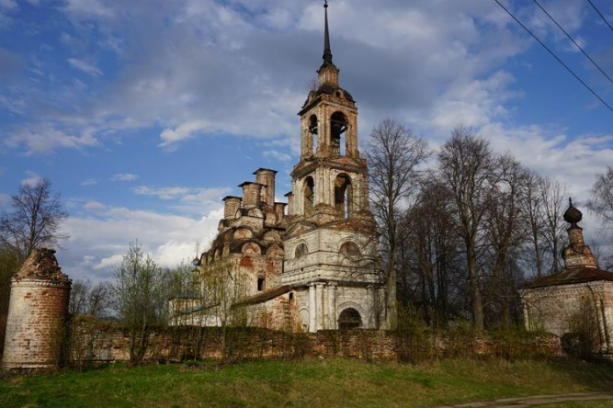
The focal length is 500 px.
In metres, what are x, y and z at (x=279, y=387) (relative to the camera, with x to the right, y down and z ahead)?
(-0.58, 3.98, 10.83)

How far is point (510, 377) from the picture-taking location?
14.7 meters

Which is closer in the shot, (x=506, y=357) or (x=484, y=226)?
(x=506, y=357)

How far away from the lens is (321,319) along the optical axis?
23.4m

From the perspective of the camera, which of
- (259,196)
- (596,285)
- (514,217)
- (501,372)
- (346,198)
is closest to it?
(501,372)

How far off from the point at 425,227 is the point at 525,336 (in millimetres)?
8878

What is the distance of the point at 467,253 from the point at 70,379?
15731 mm

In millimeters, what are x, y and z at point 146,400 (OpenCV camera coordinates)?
(-2855, 3505, 8933)

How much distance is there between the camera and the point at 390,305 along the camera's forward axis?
2014 centimetres

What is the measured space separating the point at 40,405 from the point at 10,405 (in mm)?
432

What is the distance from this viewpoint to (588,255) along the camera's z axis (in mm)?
20827

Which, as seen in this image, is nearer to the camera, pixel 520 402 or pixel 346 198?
pixel 520 402

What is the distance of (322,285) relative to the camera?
23.9 metres

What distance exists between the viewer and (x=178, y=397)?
927 cm

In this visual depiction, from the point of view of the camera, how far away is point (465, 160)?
21663 millimetres

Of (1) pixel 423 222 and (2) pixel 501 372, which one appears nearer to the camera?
(2) pixel 501 372

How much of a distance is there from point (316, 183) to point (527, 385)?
1518cm

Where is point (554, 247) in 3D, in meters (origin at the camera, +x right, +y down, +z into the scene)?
(13.95, 2.45, 27.96)

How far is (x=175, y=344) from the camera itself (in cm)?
1274

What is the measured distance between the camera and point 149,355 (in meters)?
12.3

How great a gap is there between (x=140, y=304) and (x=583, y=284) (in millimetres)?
15750

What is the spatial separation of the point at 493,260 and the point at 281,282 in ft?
37.2

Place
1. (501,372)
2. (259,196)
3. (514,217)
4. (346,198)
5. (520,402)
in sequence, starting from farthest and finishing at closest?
1. (259,196)
2. (346,198)
3. (514,217)
4. (501,372)
5. (520,402)
